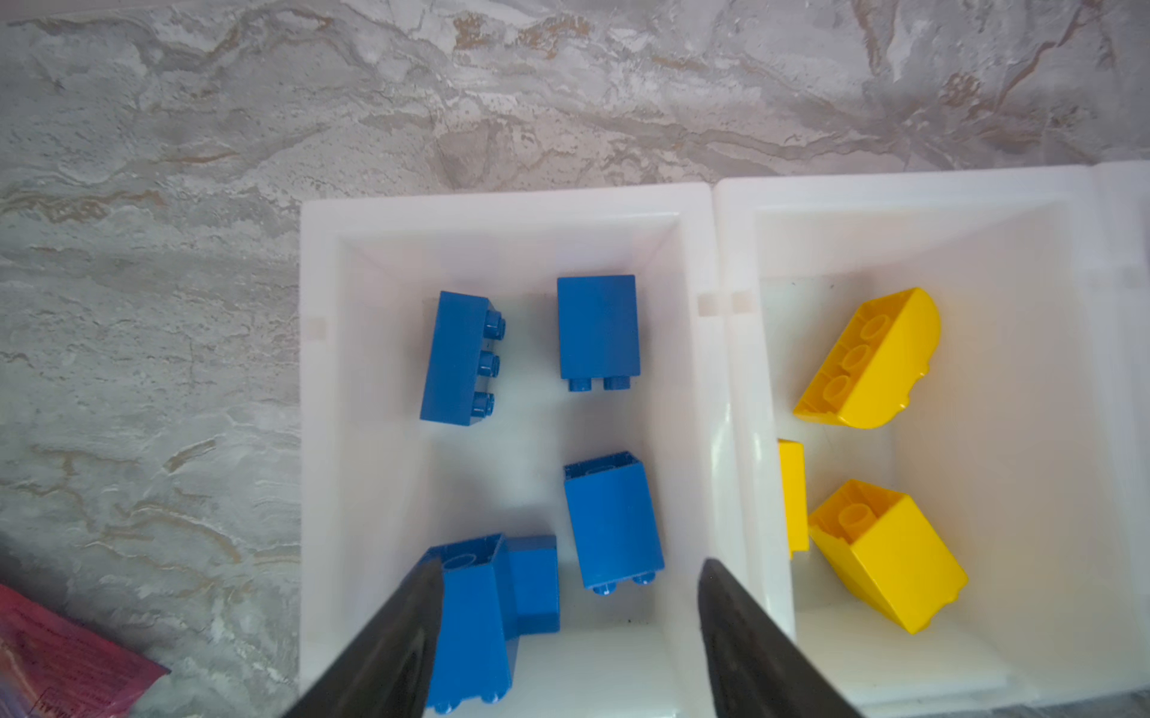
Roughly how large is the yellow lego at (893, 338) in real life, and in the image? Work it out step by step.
Real size ≈ 6.5 cm
Edge pixels: (838, 425), (924, 291)
Apparent size = √((924 - 838)² + (425 - 291)²) = 159 px
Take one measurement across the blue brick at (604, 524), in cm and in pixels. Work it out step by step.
Real size ≈ 3.1 cm
Edge pixels: (573, 531), (654, 515)
Apparent size = √((654 - 573)² + (531 - 515)²) = 83 px
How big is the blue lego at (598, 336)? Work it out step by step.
Real size ≈ 3.8 cm
Edge pixels: (596, 276), (600, 377)
Apparent size = √((600 - 596)² + (377 - 276)²) = 101 px
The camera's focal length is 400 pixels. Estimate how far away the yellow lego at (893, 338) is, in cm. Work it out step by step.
Distance from the camera = focal length · real size / apparent size = 400 · 6.5 / 159 = 16.4 cm
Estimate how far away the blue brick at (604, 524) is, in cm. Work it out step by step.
Distance from the camera = focal length · real size / apparent size = 400 · 3.1 / 83 = 14.9 cm
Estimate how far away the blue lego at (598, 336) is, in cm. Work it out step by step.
Distance from the camera = focal length · real size / apparent size = 400 · 3.8 / 101 = 15.0 cm
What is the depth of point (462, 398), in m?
0.155
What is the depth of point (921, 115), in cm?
21.3
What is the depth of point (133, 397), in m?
0.183
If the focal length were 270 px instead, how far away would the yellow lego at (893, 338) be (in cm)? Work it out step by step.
Distance from the camera = focal length · real size / apparent size = 270 · 6.5 / 159 = 11.0 cm
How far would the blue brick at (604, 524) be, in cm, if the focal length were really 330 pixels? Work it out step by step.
Distance from the camera = focal length · real size / apparent size = 330 · 3.1 / 83 = 12.3 cm
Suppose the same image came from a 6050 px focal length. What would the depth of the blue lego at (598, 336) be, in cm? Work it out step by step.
Distance from the camera = focal length · real size / apparent size = 6050 · 3.8 / 101 = 227.6 cm
